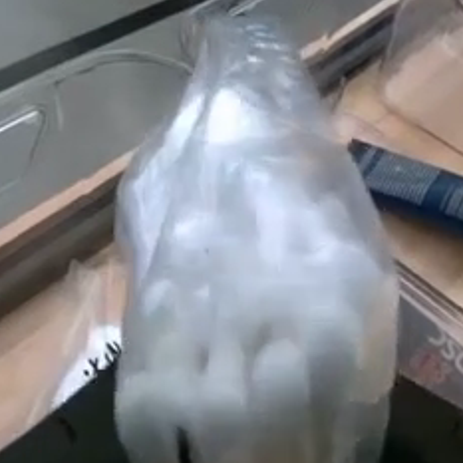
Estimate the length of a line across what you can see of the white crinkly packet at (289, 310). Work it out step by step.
Physical size ≈ 3.0 cm
Opposite edges: (127, 309), (397, 312)
Size in pixels = √((397 − 127)² + (312 − 309)²) = 270 px
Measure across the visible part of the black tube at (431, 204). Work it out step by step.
Physical size ≈ 2.9 cm
Opposite edges: (425, 224), (444, 170)
Size in pixels = √((444 − 425)² + (224 − 170)²) = 57 px
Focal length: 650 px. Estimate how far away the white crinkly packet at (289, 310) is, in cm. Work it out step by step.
Distance from the camera = focal length × physical size ÷ size in pixels = 650 × 3.0 ÷ 270 = 7.2 cm
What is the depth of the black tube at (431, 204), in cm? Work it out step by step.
Distance from the camera = focal length × physical size ÷ size in pixels = 650 × 2.9 ÷ 57 = 33.1 cm
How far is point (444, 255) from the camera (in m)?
0.33
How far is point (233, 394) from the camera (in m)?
0.06
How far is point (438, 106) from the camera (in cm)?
40.3
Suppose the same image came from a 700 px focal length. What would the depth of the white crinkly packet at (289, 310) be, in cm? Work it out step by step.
Distance from the camera = focal length × physical size ÷ size in pixels = 700 × 3.0 ÷ 270 = 7.8 cm
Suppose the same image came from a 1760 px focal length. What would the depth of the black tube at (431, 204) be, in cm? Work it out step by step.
Distance from the camera = focal length × physical size ÷ size in pixels = 1760 × 2.9 ÷ 57 = 89.5 cm
